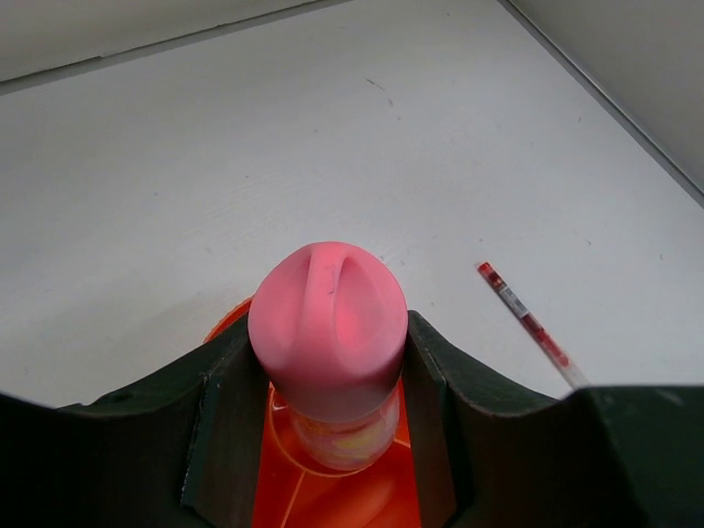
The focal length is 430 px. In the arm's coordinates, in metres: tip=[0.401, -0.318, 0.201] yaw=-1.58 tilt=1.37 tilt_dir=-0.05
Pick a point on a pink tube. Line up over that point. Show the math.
Pink tube: pixel (326, 319)
Going straight down, the gripper lands at: (338, 317)
Offset right in the image ≈ -0.009 m
Offset up in the image ≈ -0.014 m
Image right, in the arm's axes = (cos(yaw), sin(yaw)) = (cos(-1.58), sin(-1.58)) = (-0.009, -1.000)
Image up, in the arm's axes = (-sin(yaw), cos(yaw)) = (1.000, -0.009)
Move = offset right * image right + offset up * image up = -0.009 * (-0.009, -1.000) + (-0.014) * (1.000, -0.009) = (-0.014, 0.009) m
Target = tip + move = (0.401, -0.318) + (-0.014, 0.009) = (0.387, -0.309) m
Length of the move = sqrt((-0.014)^2 + 0.009^2) = 0.017 m
Lined up already (within 0.02 m)? 0.017 < 0.02, so yes
